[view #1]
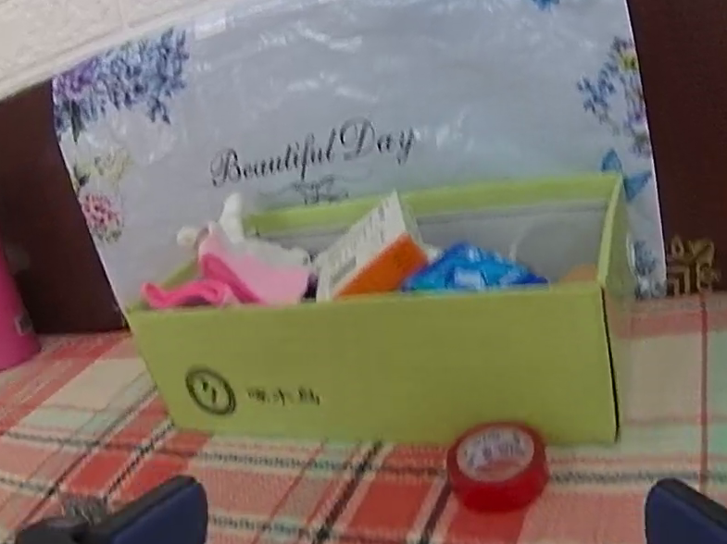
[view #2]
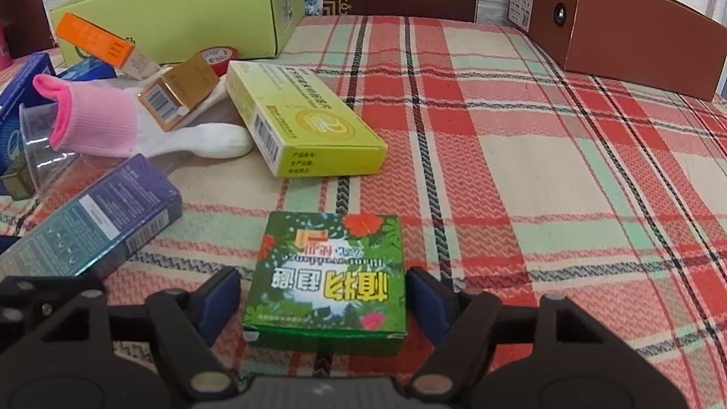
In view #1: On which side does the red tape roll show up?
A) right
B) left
A)
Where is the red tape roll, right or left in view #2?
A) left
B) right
A)
